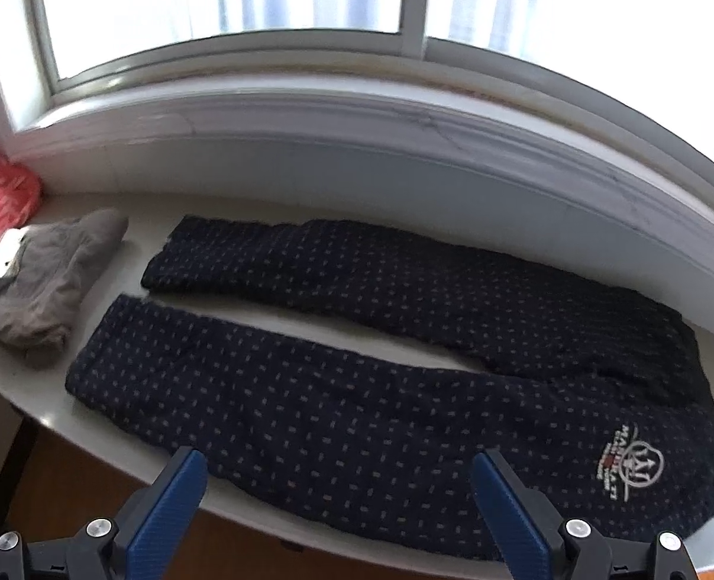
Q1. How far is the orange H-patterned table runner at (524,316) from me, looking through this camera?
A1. The camera can't see the orange H-patterned table runner from here.

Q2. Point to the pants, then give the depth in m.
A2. (381,423), 0.305m

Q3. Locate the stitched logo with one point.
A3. (627,463)

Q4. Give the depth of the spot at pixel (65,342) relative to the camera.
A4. Approximately 0.354m.

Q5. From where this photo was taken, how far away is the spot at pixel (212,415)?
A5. The spot at pixel (212,415) sits about 0.298m away.

